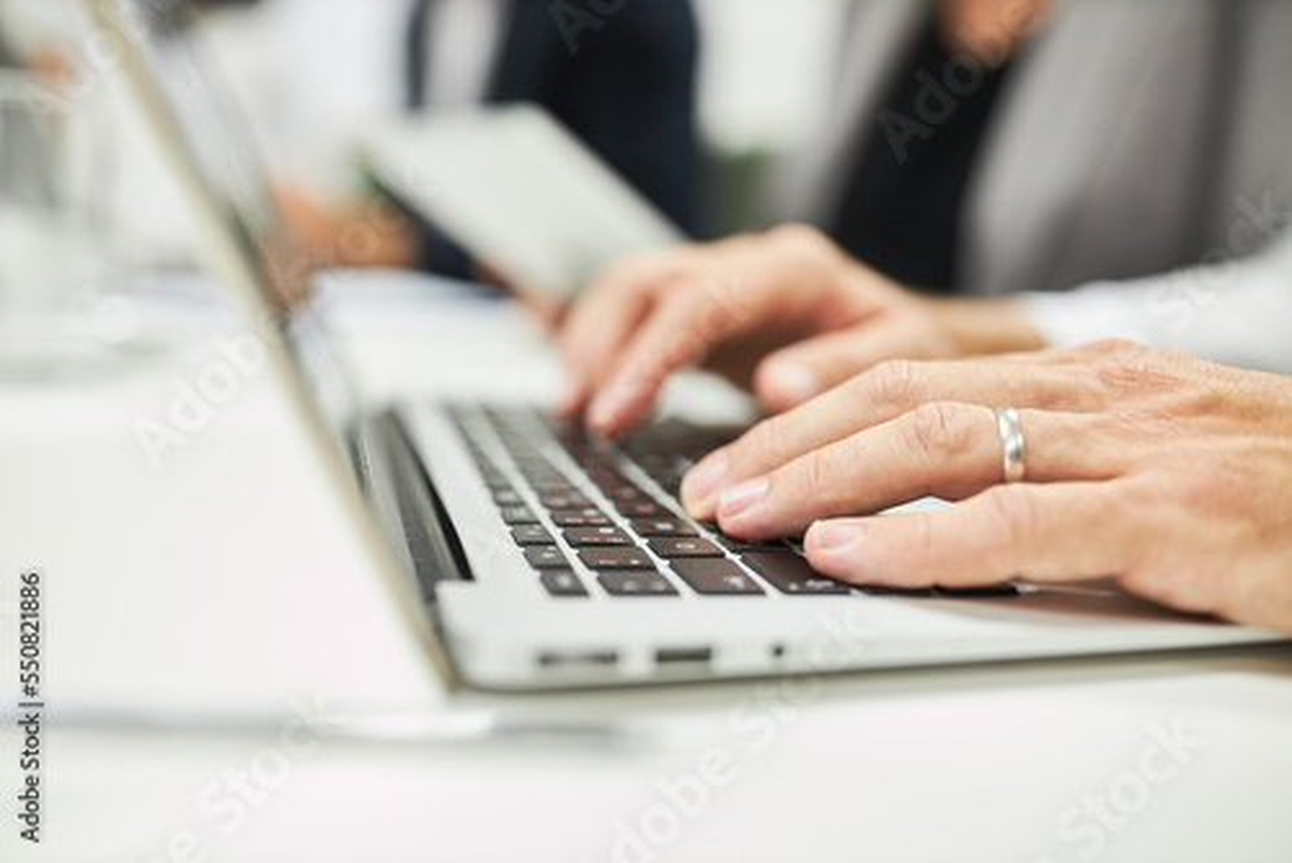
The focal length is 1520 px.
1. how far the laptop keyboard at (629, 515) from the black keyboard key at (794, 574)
~61 millimeters
